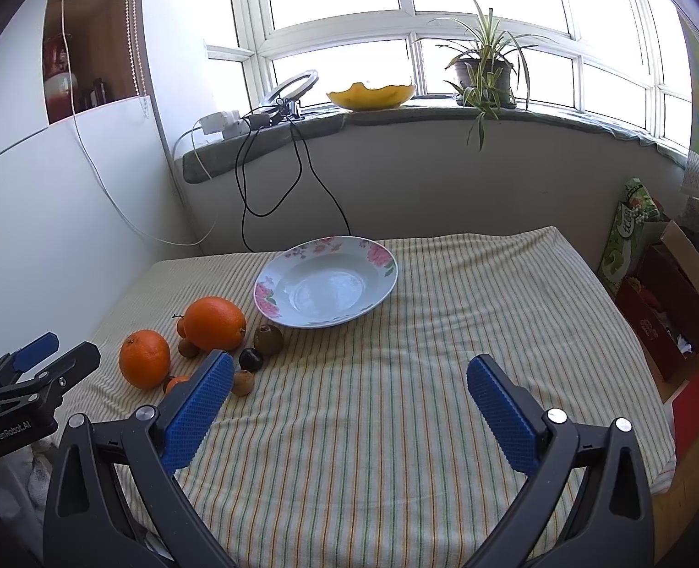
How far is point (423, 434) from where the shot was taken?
197 mm

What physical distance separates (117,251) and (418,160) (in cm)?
65.7

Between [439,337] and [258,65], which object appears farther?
[258,65]

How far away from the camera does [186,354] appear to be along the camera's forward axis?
0.292 metres

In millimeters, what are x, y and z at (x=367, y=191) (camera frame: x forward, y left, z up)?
(579, -38, 198)

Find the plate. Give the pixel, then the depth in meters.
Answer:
(326, 290), 0.357 meters

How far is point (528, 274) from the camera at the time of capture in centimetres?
32.0

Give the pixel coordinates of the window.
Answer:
(439, 35)

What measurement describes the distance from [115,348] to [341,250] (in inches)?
15.57

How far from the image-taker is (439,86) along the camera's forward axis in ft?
3.288

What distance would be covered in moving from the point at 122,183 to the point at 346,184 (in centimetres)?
50.6

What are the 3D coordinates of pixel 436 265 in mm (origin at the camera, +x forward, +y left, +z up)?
(369, -118, 24)

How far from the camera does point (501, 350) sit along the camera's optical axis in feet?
0.800

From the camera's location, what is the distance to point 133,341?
253mm

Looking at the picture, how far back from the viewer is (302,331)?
12.47 inches

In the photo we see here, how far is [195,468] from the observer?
0.606ft

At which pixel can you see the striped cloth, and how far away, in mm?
[393, 420], 212 mm

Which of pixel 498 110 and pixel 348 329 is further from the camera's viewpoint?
pixel 498 110

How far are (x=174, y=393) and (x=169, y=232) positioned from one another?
67.1 cm

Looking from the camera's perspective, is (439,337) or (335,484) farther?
(439,337)
